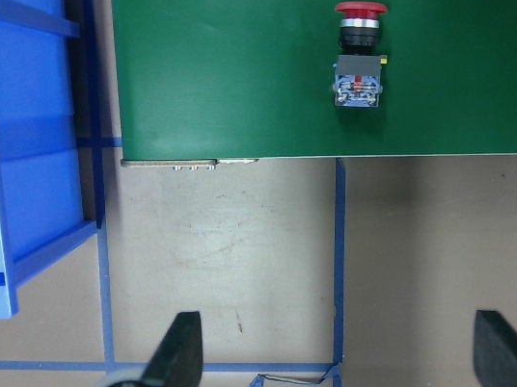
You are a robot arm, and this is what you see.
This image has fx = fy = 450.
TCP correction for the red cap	Right: 0.025 m; up: 0.152 m.
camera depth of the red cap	0.346 m.
